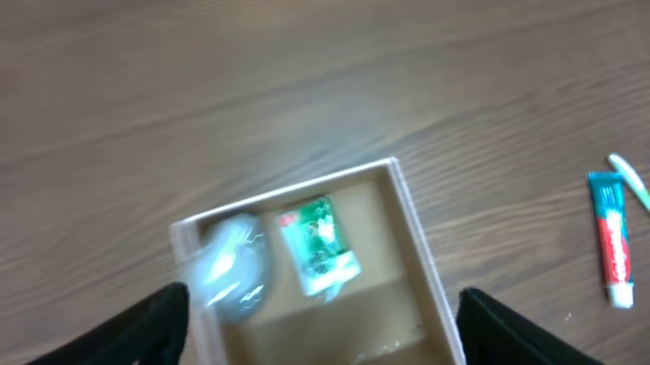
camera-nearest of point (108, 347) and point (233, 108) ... point (108, 347)
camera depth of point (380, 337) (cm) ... 35.3
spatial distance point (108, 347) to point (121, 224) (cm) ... 36.5
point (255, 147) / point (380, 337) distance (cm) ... 25.4
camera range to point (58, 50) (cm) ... 40.8
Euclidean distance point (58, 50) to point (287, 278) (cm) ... 40.2
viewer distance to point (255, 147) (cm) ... 39.0
